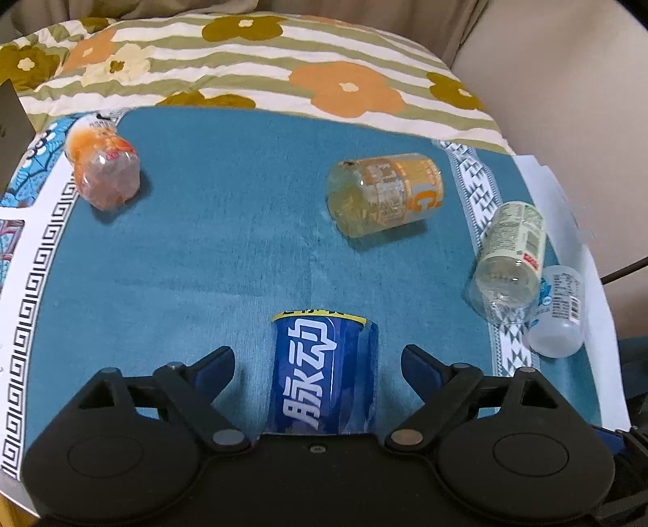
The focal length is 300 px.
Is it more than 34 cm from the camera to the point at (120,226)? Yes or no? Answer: no
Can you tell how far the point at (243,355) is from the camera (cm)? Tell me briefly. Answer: Roughly 19.6 cm from the viewpoint.
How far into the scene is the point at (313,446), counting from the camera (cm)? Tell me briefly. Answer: Depth: 6.1 cm.
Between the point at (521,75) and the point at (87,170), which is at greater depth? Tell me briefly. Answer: My answer is the point at (521,75).
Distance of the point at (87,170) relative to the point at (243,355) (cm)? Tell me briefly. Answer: Approximately 18.5 cm.
